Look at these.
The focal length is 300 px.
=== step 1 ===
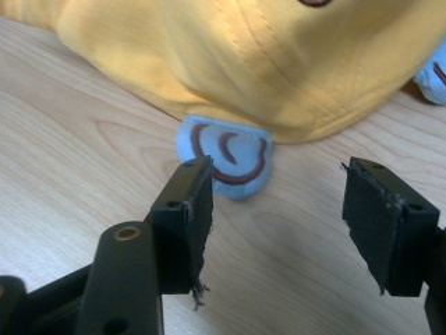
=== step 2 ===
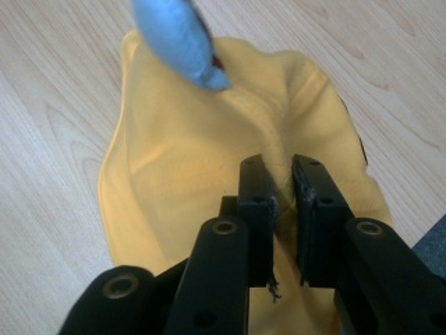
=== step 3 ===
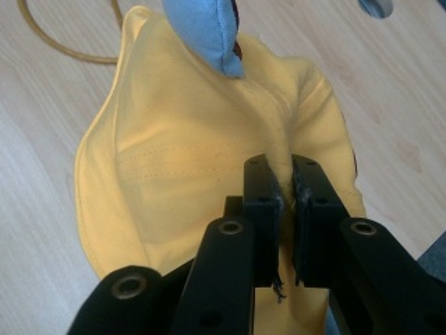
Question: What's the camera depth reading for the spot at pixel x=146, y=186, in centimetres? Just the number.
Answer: 14.9

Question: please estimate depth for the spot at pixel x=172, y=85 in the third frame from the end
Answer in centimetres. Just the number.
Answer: 13.8

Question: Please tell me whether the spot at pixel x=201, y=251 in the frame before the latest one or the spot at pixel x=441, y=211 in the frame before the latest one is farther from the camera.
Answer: spot at pixel x=441, y=211 in the frame before the latest one

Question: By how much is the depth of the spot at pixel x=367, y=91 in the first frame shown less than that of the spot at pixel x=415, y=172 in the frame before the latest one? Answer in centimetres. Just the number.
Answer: 9.7

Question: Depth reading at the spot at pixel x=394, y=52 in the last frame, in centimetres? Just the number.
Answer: 34.0

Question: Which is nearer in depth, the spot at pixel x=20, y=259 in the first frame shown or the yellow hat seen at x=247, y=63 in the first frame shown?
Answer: yellow hat seen at x=247, y=63 in the first frame shown

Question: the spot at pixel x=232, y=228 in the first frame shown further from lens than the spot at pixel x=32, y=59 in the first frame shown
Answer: no

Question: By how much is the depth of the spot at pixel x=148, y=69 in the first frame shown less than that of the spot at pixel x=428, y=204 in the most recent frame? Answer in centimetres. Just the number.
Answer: 16.3

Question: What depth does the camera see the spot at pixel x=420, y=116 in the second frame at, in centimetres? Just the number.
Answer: 24.4

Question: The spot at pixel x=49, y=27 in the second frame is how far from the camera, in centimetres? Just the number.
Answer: 23.3

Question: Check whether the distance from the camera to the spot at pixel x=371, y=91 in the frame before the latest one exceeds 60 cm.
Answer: no

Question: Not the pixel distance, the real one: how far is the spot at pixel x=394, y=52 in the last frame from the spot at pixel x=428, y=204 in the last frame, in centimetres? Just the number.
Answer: 18.0

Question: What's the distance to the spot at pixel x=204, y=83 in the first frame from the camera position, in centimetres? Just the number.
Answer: 12.3

